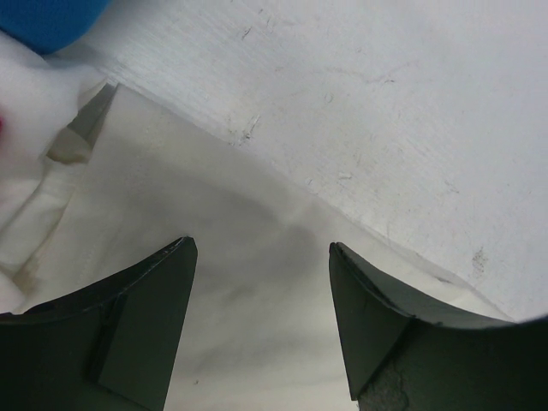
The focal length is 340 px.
Using depth, how far is the point at (221, 268) from the point at (393, 287)? I need it in inches. Round it. -> 4 inches
Not the pixel distance, the real one: how far is the point at (174, 131) from the point at (495, 157)? I need it in inches. Round it. -> ~8 inches
Estimate the distance between the camera and the point at (221, 268). I need it in inches. Round it. -> Around 7 inches.
Is the point at (393, 287) less than 2 inches from the camera? Answer yes or no. -> no
